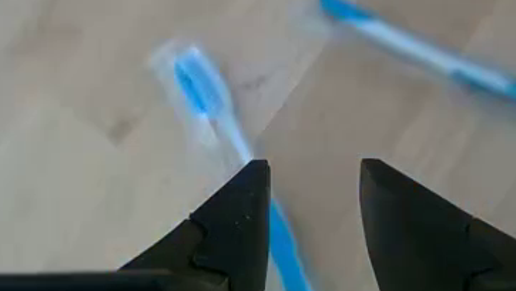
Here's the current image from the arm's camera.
Compared with the jaws, is the blue toothbrush @ (x=237, y=140) on the left or the right? Format: JSON

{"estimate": "left"}

Along the approach direction, how far is the blue toothbrush @ (x=237, y=140) past the fingertips? In mm, please. Roughly is fine. Format: JSON

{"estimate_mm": 75}

